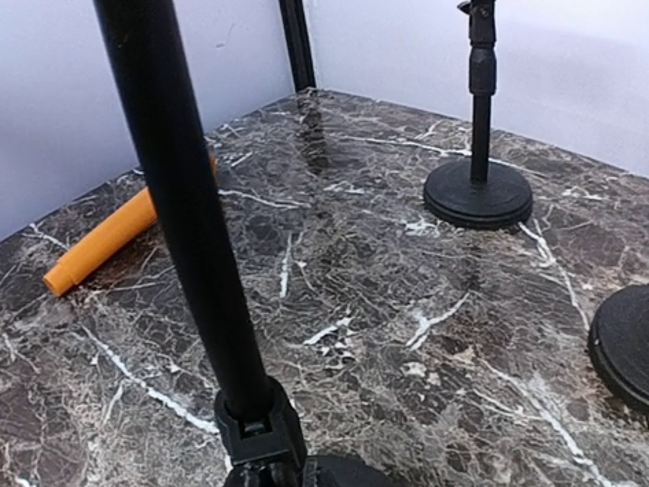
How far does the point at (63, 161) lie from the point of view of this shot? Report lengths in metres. 0.571 m
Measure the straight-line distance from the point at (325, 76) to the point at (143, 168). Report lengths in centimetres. 77.4 cm
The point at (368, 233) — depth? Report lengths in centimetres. 42.3 cm
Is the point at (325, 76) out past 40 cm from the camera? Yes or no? Yes
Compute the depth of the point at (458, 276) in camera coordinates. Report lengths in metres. 0.363 m
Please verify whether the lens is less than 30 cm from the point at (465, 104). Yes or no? No
